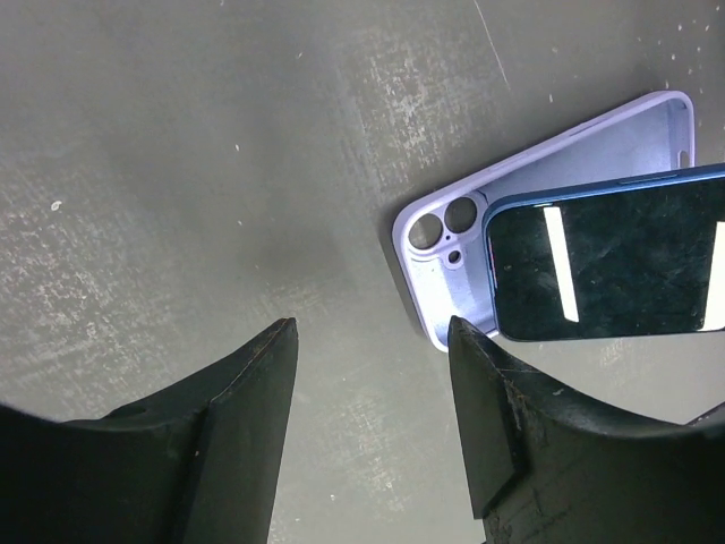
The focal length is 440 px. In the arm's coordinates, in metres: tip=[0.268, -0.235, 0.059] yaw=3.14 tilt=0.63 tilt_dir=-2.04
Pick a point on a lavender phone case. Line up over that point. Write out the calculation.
Lavender phone case: at (642, 136)
Going straight down, the gripper lands at: (339, 286)
Offset right in the image ≈ 0.147 m
Offset up in the image ≈ 0.060 m
Image right, in the arm's axes = (cos(yaw), sin(yaw)) = (cos(3.14), sin(3.14)) = (-1.000, 0.002)
Image up, in the arm's axes = (-sin(yaw), cos(yaw)) = (-0.002, -1.000)
Move = offset right · image right + offset up · image up = 0.147 · (-1.000, 0.002) + 0.060 · (-0.002, -1.000) = (-0.147, -0.060) m
Goal = tip + move = (0.268, -0.235) + (-0.147, -0.060) = (0.121, -0.295) m
Distance to move = √((-0.147)² + (-0.060)²) = 0.159 m
Lined up to begin with (within 0.02 m)? 0.159 ≥ 0.02, so no
